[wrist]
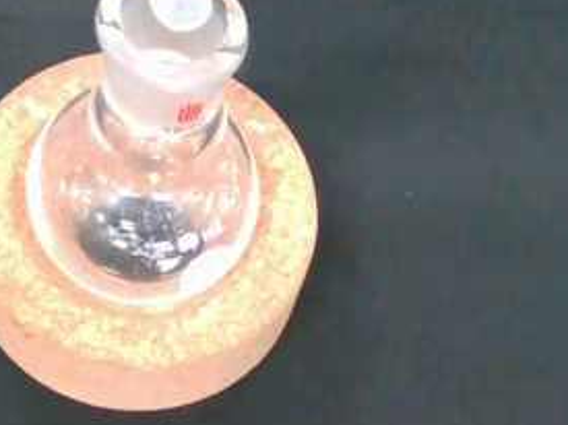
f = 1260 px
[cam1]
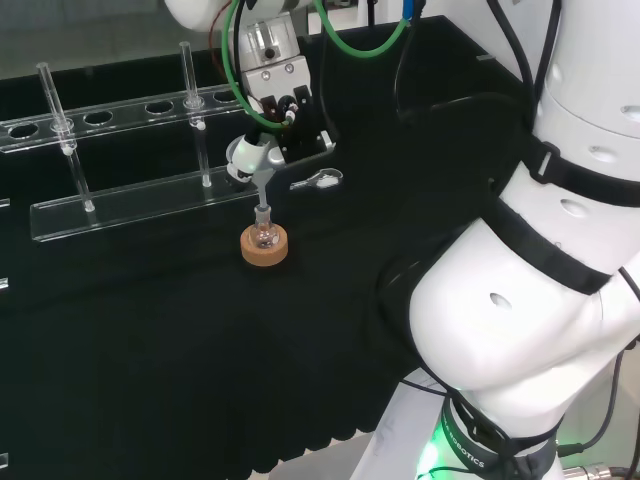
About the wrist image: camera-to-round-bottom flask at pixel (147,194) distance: 10.0 inches
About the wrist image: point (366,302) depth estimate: 12.0 inches
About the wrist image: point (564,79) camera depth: 13.5 inches
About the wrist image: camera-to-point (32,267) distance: 10.3 inches
